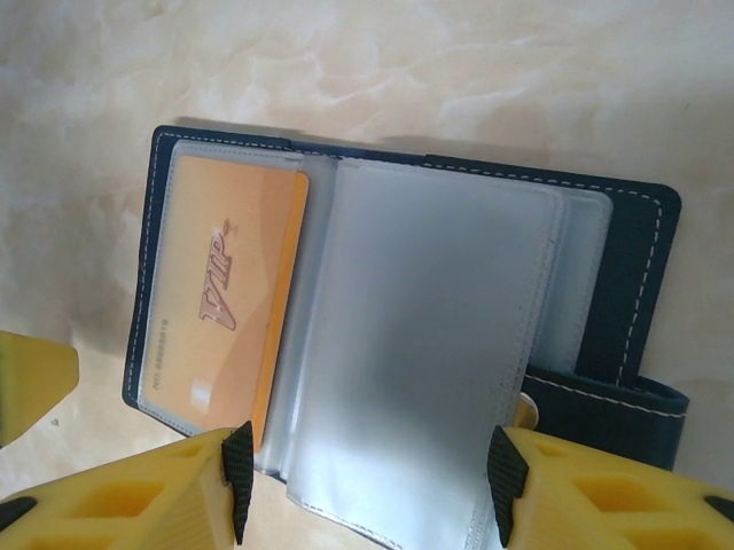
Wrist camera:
range to the orange-yellow credit card at 218,298 ... 0.142 meters.
camera depth of the point at 401,418 ... 0.113 meters.
the point at 44,392 z distance from camera ... 0.149 meters.
true distance the orange-yellow credit card at 218,298 to the point at 310,513 ... 0.073 meters.
the point at 82,248 depth estimate ... 0.191 meters.
3D dist the point at 82,248 to the point at 401,418 ... 0.160 meters.
the point at 63,240 to the point at 44,392 straight line ... 0.078 meters.
distance from camera to the point at 200,477 ... 0.069 meters.
